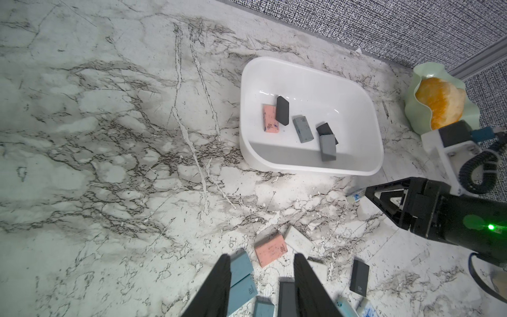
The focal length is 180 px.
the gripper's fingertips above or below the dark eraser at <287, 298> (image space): above
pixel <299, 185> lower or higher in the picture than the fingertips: higher
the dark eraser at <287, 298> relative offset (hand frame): 0.037 m to the right, 0.171 m down, 0.071 m forward
